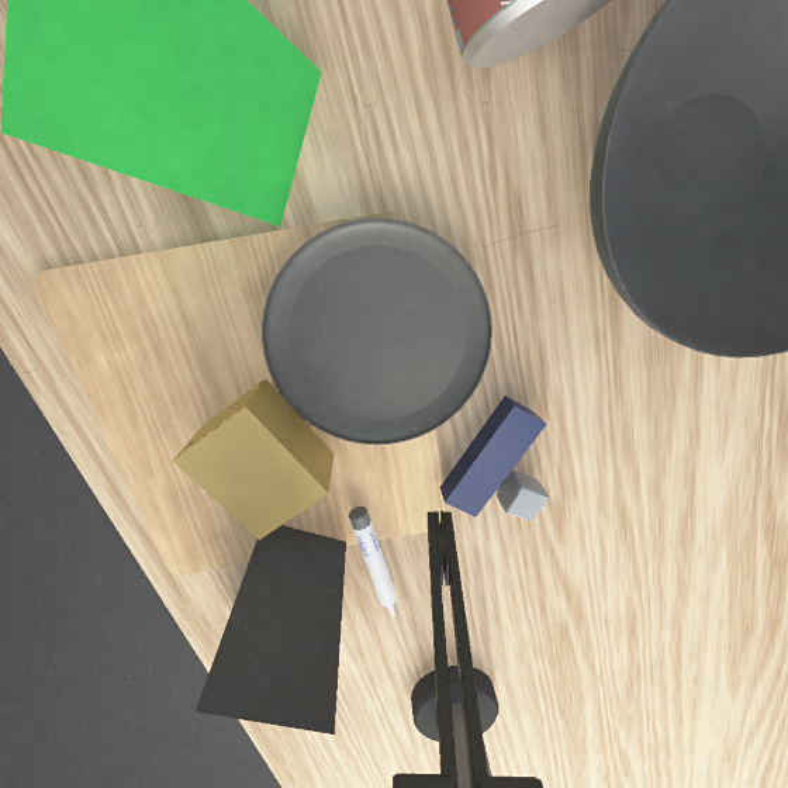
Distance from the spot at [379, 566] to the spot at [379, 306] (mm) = 218
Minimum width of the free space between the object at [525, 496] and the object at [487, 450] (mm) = 14
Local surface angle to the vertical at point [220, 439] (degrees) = 90
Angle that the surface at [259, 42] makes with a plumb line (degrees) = 32
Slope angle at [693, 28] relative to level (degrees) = 44
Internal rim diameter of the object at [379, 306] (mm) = 156
